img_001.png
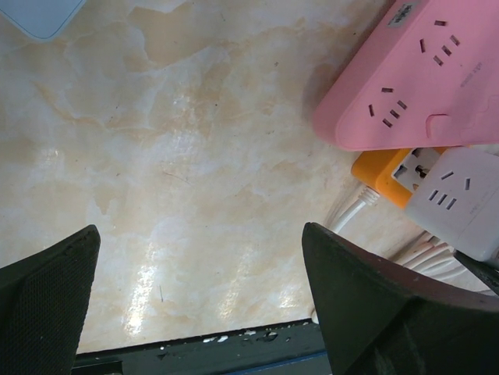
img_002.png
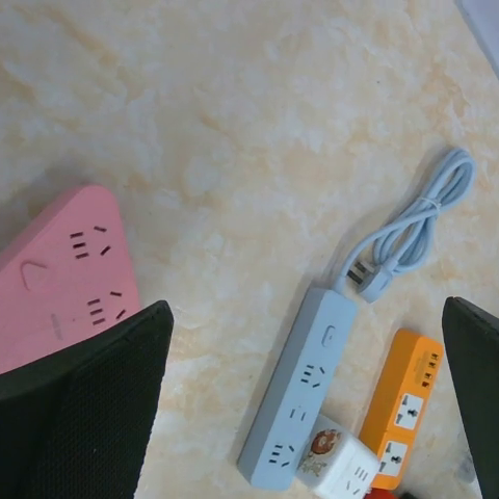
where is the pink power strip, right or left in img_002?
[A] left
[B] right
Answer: [A]
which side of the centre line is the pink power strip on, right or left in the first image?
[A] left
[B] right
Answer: [B]
